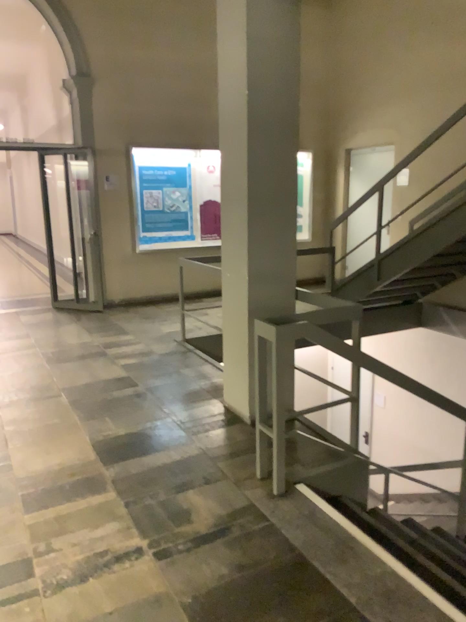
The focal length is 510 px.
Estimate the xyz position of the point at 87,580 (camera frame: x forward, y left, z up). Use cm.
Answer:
(206, 59, -112)

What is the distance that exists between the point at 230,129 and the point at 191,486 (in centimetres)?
208

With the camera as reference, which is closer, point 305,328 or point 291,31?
point 305,328

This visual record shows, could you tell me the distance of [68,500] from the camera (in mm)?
2596

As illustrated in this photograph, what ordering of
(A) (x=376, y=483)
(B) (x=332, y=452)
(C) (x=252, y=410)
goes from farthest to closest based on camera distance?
1. (A) (x=376, y=483)
2. (C) (x=252, y=410)
3. (B) (x=332, y=452)

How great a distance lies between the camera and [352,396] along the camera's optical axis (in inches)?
121

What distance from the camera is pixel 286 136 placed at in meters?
3.17

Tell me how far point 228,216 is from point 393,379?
1.42 metres

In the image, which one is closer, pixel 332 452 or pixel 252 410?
pixel 332 452

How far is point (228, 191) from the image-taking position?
3.21m

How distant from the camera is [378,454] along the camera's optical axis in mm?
3895

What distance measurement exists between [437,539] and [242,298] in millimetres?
1785

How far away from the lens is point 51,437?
10.8 feet

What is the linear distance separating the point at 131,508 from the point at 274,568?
31.7 inches

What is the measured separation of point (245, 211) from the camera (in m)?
3.23

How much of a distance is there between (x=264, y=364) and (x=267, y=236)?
2.97 feet

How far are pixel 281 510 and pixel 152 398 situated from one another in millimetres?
1659

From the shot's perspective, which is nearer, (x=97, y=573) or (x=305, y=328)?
(x=97, y=573)

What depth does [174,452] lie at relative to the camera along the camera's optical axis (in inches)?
121

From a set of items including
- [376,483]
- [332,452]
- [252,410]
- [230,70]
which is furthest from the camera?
[376,483]

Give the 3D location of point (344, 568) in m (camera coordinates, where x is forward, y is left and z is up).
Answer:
(2.09, -0.46, -1.09)

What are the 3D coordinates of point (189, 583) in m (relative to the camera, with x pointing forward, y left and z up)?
(2.04, 0.17, -1.12)

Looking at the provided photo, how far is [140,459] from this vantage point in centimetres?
299
